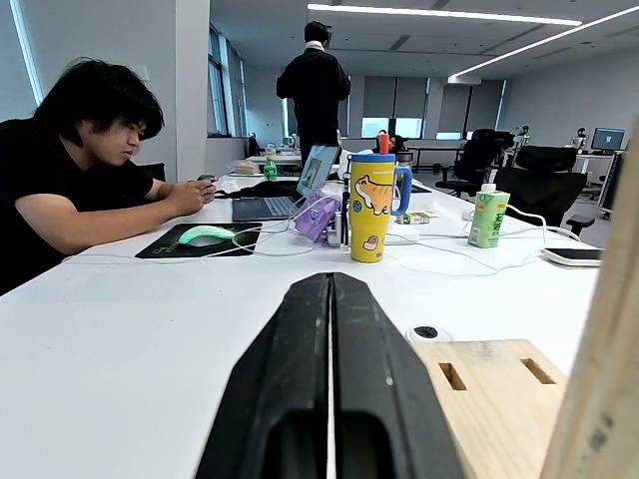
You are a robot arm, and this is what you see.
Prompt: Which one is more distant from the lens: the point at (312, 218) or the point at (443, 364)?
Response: the point at (312, 218)

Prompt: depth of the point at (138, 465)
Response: 22.6 centimetres

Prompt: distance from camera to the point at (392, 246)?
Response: 70.8 centimetres

